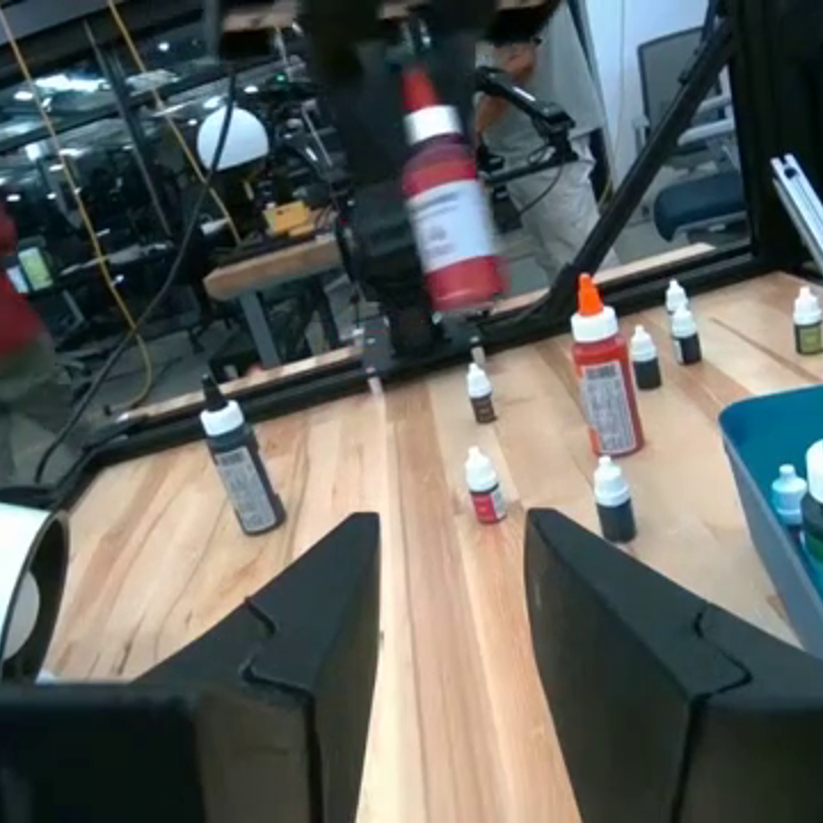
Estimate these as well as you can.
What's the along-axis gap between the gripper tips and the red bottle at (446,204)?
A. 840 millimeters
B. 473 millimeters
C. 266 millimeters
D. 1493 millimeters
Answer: C
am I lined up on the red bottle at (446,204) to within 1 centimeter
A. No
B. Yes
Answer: A
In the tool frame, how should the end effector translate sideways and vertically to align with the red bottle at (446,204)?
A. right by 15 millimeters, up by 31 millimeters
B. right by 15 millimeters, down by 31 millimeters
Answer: A
